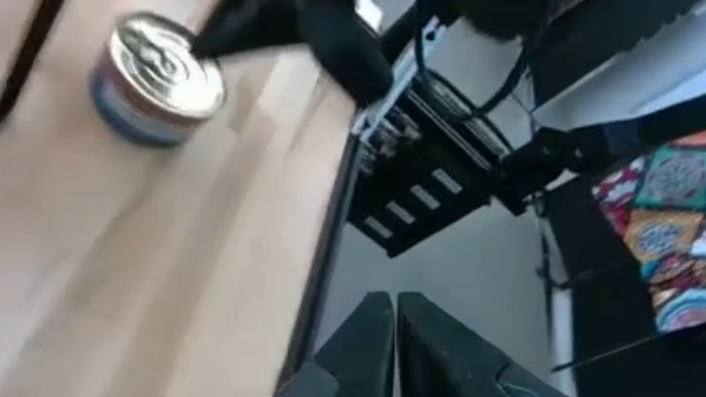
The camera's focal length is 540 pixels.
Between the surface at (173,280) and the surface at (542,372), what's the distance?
It comes to 216.8 cm.
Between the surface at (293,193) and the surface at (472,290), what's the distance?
It comes to 181.2 cm.
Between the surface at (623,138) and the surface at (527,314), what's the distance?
It comes to 186.4 cm.
